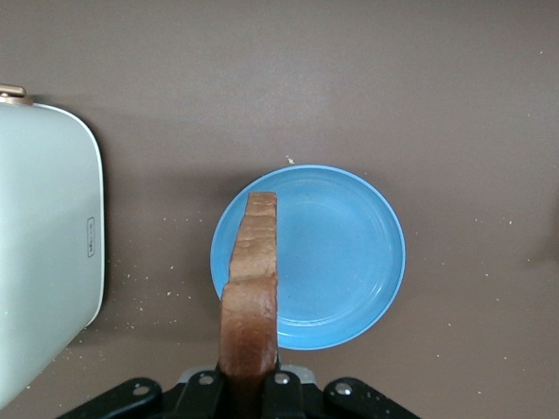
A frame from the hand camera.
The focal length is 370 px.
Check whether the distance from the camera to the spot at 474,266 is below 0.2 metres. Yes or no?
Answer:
no
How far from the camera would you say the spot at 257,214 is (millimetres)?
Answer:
Estimated at 197 millimetres.
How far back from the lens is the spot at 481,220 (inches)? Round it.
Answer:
Its depth is about 16 inches.
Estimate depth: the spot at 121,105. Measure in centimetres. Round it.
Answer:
Close to 36 centimetres.
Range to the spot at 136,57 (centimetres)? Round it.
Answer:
Estimated at 35 centimetres.
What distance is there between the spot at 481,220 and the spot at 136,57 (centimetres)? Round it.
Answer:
approx 39 centimetres
